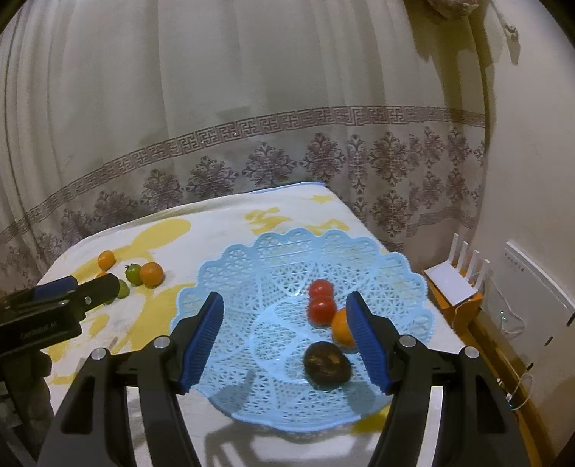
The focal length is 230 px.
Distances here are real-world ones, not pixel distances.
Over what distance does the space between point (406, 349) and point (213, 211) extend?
1.618 feet

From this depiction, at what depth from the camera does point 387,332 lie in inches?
3.18

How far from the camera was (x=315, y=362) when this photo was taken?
0.150 meters

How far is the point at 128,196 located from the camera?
1.777 feet

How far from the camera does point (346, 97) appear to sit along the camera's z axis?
0.458 meters

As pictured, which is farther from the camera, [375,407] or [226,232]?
[226,232]

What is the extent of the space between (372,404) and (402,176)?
57.7 cm

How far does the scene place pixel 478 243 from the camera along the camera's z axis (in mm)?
699

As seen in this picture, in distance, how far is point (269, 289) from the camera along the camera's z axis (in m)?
0.254

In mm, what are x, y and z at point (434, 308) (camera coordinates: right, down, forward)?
(159, 80, 205)

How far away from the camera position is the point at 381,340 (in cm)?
7.7

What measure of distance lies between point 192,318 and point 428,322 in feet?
0.505

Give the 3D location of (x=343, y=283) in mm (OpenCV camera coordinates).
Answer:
(62, 54, 246)

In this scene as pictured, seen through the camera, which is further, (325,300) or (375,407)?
(325,300)

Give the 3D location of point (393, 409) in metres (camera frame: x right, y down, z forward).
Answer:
(0.031, 0.051, 0.048)

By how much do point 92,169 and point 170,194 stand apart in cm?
27.7

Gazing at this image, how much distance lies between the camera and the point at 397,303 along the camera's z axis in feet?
0.624

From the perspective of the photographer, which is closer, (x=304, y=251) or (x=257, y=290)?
(x=257, y=290)

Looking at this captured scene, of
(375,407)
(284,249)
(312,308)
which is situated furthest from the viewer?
(284,249)

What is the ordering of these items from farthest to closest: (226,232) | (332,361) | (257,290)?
(226,232)
(257,290)
(332,361)

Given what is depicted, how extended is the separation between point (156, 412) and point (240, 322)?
18.1cm

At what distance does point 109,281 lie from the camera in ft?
0.435

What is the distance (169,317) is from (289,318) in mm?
156
